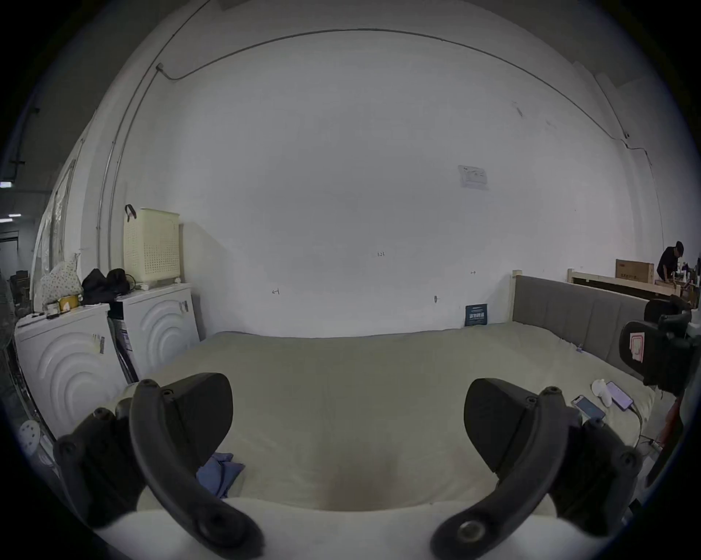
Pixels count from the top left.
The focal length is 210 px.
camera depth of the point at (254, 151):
1.097 metres.
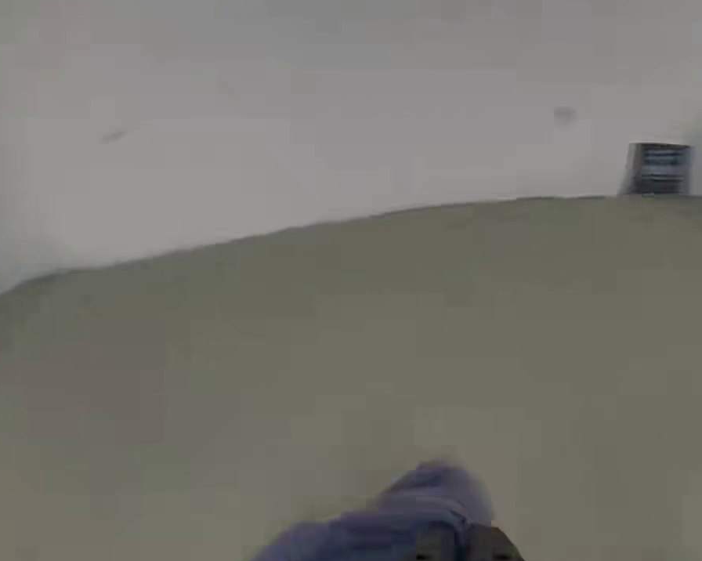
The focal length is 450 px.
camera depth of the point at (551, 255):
0.720 metres.
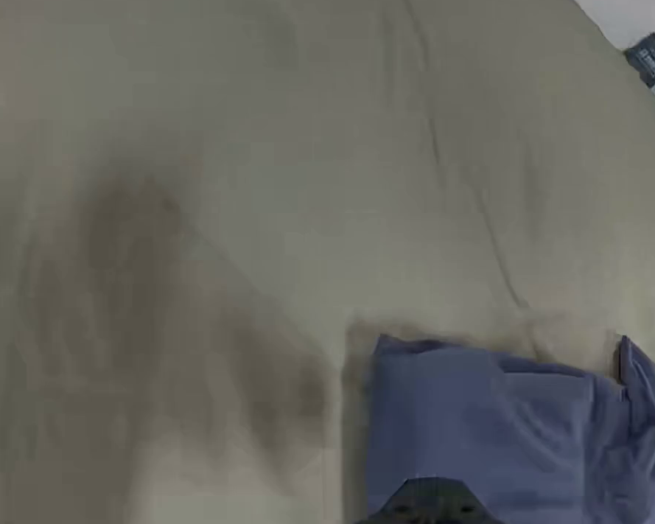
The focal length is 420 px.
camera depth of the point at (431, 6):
0.345 metres.
